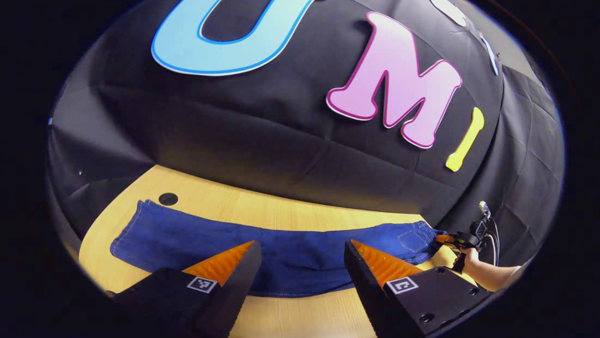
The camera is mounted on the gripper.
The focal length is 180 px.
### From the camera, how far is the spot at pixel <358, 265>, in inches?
Roughly 4.2 in

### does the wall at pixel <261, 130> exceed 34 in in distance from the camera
No

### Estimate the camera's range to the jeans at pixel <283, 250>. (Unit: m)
Roughly 0.331 m

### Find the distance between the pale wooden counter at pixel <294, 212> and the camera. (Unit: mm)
Roughly 473 mm

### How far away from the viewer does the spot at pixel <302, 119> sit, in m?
Roughly 0.338 m

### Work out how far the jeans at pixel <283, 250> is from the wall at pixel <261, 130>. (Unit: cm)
Roughly 29.0 cm

